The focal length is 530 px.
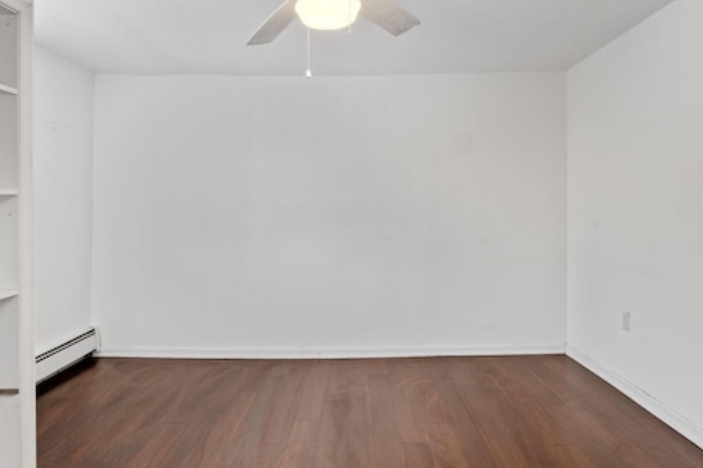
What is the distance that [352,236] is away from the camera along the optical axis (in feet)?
15.0

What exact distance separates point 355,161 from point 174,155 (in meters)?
1.53

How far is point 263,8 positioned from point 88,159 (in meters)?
2.23

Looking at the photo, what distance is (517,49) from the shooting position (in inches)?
155

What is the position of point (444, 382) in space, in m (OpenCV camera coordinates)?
(0.68, 1.09, 3.82)

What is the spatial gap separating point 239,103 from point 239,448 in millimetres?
2930

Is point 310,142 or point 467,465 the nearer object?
point 467,465

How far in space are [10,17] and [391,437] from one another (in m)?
2.55

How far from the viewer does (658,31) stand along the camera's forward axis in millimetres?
3211

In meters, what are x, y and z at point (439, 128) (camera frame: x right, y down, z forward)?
(0.75, -0.89, 4.60)

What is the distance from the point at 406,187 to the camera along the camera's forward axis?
15.1 feet

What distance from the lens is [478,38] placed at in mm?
3677

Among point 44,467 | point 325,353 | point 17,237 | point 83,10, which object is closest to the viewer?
point 17,237

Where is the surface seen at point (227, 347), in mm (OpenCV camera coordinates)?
(-1067, 979, 4537)

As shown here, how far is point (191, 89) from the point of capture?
459 centimetres

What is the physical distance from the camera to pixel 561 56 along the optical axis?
4156 mm

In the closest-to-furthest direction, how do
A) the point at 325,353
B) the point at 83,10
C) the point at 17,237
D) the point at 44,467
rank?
the point at 17,237 < the point at 44,467 < the point at 83,10 < the point at 325,353

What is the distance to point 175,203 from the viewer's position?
4559mm

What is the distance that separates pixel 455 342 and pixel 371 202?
1417 millimetres

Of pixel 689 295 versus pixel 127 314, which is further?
pixel 127 314

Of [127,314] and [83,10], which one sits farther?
[127,314]

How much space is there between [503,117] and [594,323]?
1857mm

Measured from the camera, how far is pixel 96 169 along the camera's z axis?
4.54 metres
